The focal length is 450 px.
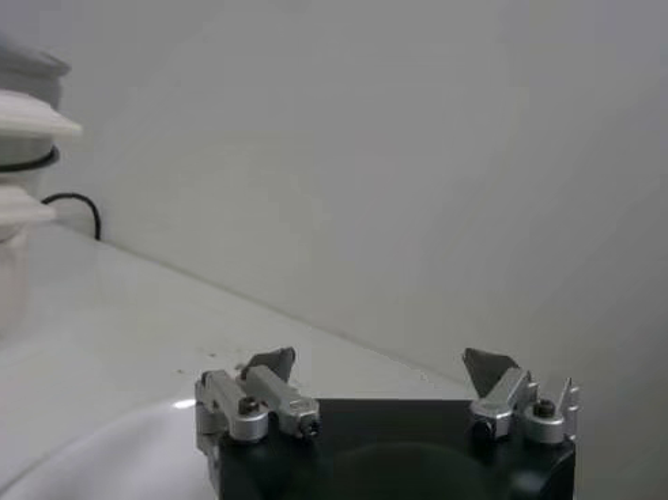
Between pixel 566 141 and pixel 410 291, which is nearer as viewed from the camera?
pixel 566 141

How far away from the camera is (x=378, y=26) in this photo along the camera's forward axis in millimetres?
490

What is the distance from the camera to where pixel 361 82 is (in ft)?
1.660

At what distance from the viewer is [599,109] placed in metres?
0.451

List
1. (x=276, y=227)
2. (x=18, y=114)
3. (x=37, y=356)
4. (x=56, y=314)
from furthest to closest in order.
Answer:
(x=276, y=227) > (x=56, y=314) > (x=37, y=356) > (x=18, y=114)

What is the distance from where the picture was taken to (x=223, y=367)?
424 mm

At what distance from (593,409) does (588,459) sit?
6.9 cm

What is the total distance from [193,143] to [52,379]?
32.8 centimetres

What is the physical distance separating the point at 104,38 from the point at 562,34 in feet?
1.785

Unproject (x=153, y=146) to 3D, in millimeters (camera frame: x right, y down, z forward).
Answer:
(-232, -134, 586)

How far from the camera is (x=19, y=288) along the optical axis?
37.1 centimetres

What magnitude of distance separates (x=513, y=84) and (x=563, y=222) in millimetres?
160

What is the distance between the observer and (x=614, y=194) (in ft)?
1.521

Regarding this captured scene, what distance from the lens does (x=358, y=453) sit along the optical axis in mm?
136

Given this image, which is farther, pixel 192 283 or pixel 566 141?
pixel 192 283

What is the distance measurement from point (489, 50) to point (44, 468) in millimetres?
513

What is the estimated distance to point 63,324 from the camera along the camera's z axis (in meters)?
0.414

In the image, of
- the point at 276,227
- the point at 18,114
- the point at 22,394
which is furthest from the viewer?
the point at 276,227

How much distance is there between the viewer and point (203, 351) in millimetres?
442

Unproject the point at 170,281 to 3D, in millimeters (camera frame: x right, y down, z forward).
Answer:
(-202, 40, 565)

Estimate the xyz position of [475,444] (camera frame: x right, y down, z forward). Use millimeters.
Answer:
(46, 63, 140)

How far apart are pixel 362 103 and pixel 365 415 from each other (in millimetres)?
419

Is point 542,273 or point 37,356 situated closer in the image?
point 37,356
